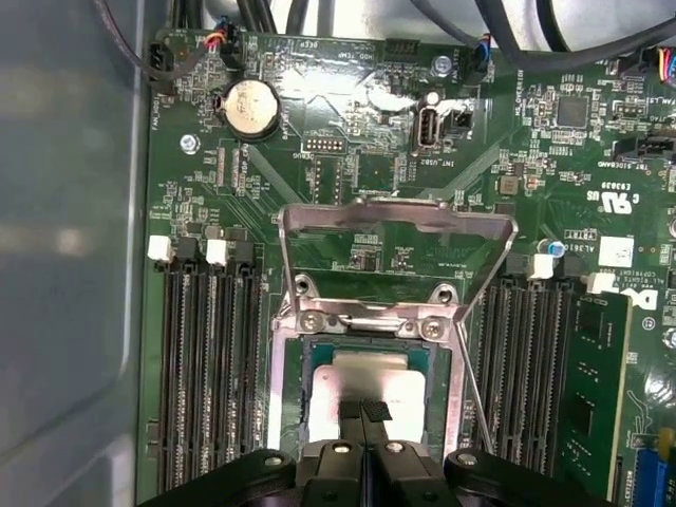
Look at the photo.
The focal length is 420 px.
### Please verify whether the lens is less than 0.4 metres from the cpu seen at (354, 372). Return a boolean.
true

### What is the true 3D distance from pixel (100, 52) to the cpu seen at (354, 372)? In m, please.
Straight line: 0.141 metres.

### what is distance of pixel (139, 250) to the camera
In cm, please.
16.5 centimetres.

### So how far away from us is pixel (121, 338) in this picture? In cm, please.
I'd estimate 16.0 centimetres.

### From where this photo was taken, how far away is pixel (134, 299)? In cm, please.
Estimated at 16.4 centimetres.

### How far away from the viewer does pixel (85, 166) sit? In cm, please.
Close to 13.0 centimetres.

